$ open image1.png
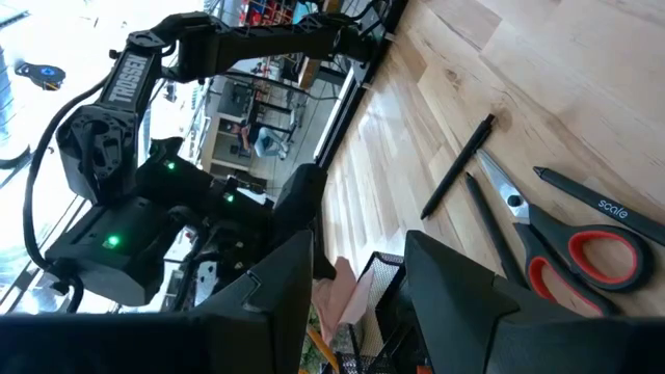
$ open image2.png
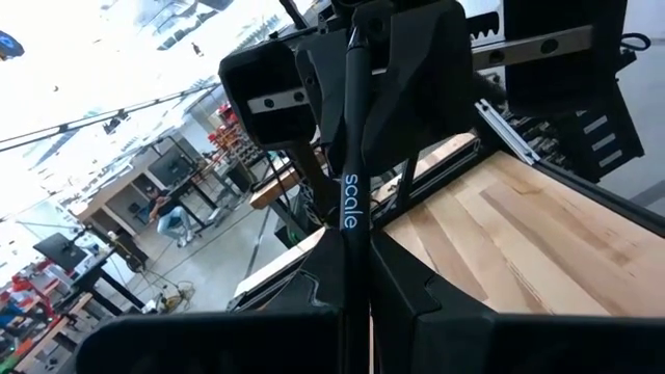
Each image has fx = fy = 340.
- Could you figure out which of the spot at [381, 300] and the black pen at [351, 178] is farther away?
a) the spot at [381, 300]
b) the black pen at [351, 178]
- b
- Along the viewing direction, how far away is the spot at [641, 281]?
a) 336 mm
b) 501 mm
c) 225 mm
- a
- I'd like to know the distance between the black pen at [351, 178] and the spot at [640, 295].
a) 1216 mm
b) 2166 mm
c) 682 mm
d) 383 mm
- d
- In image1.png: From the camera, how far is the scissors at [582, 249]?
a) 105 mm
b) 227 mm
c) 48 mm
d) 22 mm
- b
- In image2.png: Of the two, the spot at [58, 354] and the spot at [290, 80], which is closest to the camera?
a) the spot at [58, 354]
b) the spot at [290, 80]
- b
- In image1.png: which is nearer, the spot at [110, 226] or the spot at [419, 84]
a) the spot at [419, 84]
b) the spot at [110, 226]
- b
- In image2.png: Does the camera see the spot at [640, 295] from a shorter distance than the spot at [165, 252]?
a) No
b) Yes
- b
